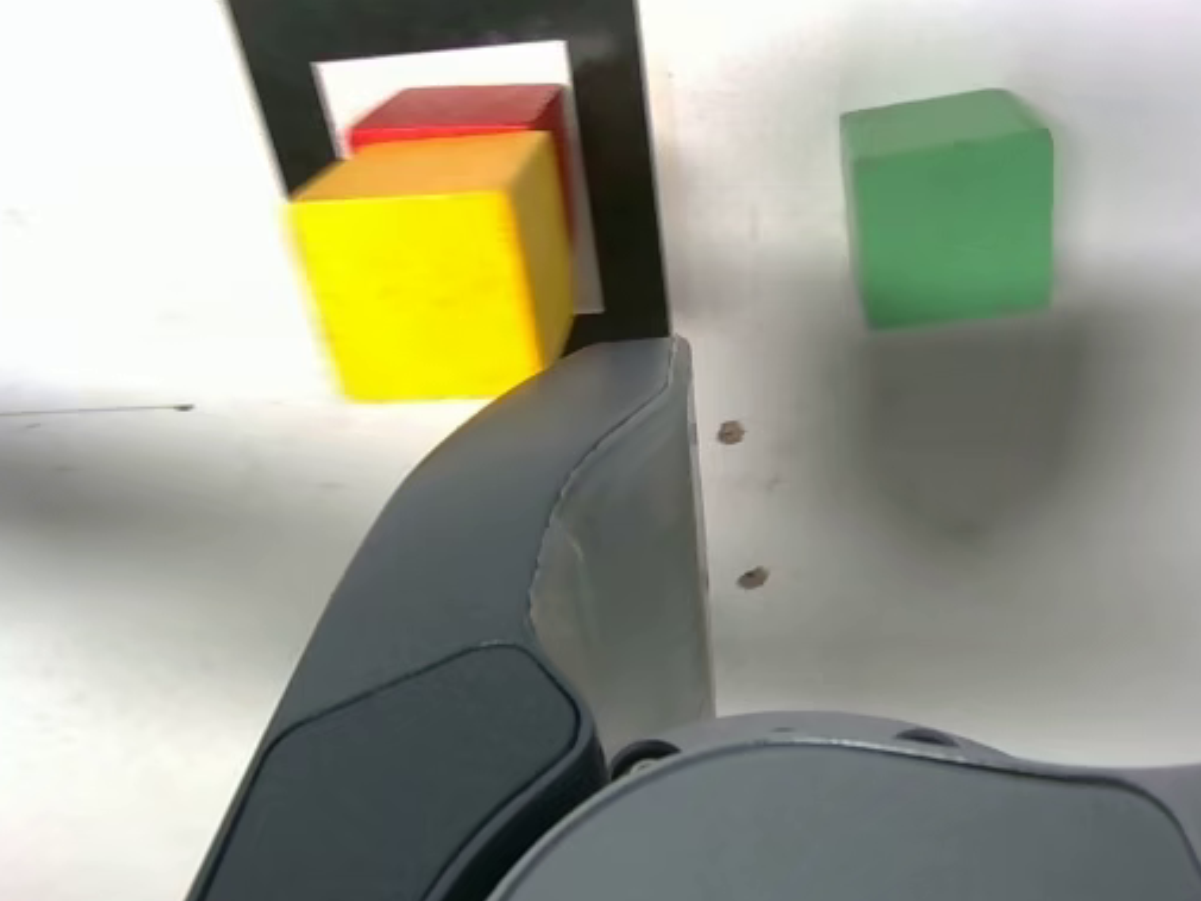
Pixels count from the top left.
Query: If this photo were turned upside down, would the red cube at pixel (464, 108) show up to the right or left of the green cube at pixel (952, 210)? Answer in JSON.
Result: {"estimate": "right"}
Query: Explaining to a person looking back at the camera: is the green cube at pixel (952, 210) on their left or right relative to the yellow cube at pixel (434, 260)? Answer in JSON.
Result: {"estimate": "left"}
